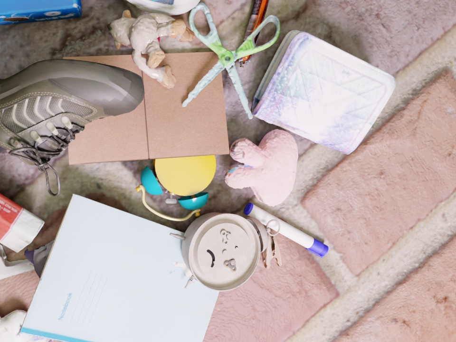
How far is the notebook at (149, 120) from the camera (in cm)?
57.8
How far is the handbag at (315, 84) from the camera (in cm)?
60.1
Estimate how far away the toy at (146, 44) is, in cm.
55.4
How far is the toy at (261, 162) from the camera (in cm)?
60.4
